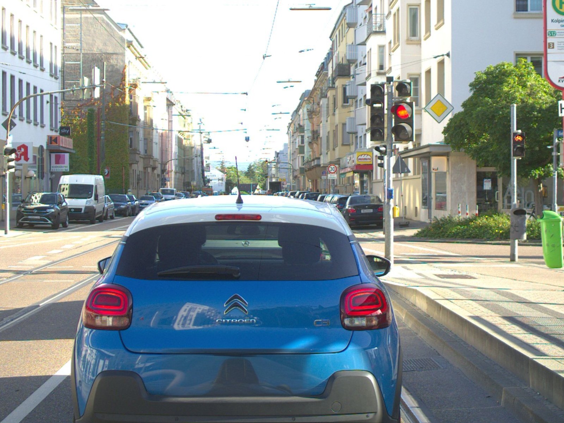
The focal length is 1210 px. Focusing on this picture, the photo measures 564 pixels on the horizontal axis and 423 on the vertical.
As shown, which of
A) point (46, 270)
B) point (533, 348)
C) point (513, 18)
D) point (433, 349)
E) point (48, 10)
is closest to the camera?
point (533, 348)

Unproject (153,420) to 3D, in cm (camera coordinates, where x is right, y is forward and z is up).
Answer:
(-61, 575, -99)

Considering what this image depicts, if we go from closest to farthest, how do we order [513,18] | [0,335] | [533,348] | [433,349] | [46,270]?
[533,348] < [433,349] < [0,335] < [46,270] < [513,18]

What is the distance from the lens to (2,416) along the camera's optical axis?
26.7 feet

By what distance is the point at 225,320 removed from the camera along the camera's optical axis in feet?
19.2

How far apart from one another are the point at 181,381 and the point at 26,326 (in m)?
8.23

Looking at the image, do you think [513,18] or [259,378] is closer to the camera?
[259,378]

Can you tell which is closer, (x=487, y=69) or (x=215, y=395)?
(x=215, y=395)

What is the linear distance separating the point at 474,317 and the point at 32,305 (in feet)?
23.0

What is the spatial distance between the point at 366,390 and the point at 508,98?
3392 cm

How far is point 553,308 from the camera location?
1266cm

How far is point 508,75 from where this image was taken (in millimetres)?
40886

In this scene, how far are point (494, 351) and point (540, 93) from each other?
2969cm

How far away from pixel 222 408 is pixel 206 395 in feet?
0.34

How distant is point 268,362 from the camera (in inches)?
226

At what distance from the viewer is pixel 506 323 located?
36.1 ft

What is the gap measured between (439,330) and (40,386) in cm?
454

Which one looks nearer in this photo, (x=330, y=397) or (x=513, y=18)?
(x=330, y=397)

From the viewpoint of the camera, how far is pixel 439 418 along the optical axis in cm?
824

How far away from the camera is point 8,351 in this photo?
11.5m

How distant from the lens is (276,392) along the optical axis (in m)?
5.81

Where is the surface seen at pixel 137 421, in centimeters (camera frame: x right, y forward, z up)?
(-69, 579, -100)

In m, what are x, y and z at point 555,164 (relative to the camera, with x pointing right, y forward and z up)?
(8.98, 39.74, 1.52)
